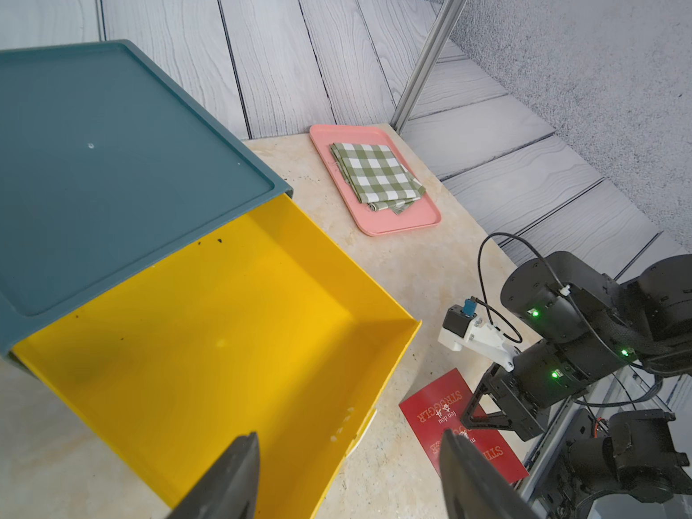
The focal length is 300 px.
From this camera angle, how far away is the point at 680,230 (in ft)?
1.763

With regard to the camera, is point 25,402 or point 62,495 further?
point 25,402

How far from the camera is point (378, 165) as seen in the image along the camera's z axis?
2.230 feet

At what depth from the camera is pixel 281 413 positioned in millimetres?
227

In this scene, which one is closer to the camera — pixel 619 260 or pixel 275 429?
pixel 275 429

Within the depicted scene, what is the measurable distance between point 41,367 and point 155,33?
18.05 inches

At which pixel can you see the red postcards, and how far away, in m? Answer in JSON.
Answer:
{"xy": [436, 408], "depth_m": 0.397}

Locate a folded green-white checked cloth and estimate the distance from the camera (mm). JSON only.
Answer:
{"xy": [376, 177], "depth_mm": 660}

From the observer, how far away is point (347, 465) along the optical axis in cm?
34.4

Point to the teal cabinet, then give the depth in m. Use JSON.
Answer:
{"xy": [66, 166], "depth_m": 0.187}

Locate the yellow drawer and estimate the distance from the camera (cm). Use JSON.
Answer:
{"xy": [204, 338], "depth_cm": 23.3}

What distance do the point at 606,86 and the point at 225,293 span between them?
717 mm

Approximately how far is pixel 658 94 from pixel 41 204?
2.621 feet

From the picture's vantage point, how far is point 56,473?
260 mm

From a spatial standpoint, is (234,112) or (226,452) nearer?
(226,452)

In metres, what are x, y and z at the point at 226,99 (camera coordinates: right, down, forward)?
(-0.216, -0.268, 0.549)

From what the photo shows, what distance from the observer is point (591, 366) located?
0.889ft

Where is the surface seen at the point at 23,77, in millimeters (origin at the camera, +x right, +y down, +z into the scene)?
(-226, -119, 213)

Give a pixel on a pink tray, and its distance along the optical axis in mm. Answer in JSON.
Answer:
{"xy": [412, 222], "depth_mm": 636}

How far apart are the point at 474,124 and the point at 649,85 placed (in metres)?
0.296

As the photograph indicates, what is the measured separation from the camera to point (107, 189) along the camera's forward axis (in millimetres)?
189

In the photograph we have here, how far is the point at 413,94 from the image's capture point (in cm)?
81.2
